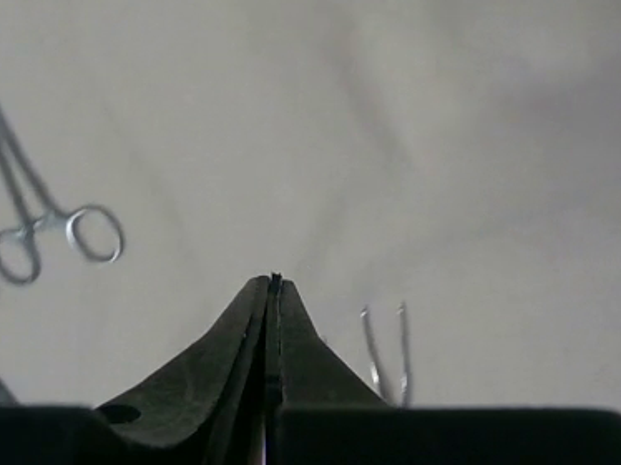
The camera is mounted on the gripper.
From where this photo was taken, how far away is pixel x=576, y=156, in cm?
26.1 centimetres
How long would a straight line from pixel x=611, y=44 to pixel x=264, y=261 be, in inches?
6.5 inches
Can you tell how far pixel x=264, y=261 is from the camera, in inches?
11.7 inches
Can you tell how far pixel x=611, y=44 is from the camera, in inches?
9.5 inches
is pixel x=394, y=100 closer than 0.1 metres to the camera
nope
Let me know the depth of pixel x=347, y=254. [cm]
29.1 centimetres
